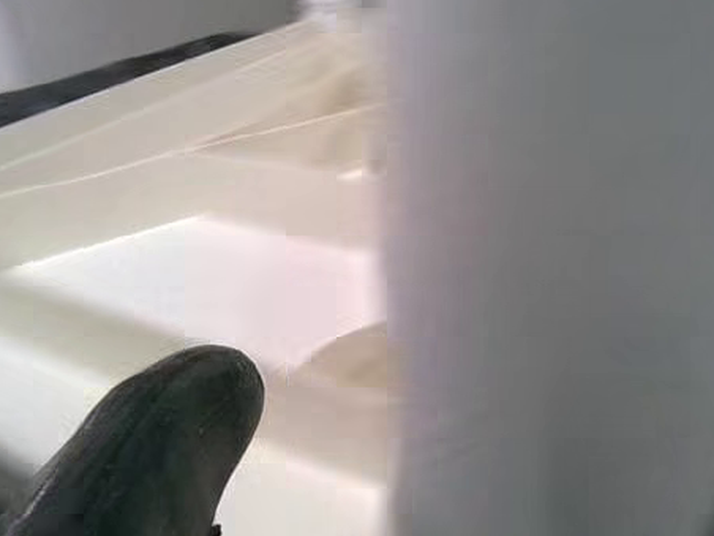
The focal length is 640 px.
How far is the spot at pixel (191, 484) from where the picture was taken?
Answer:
Around 7.3 cm
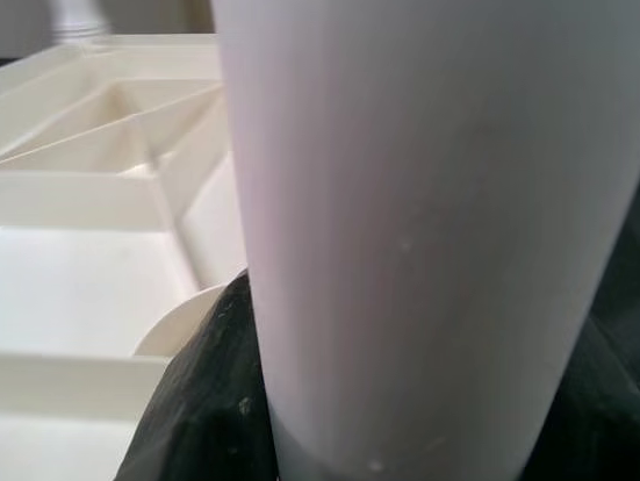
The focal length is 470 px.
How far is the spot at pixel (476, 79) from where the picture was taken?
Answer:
Around 4.3 cm
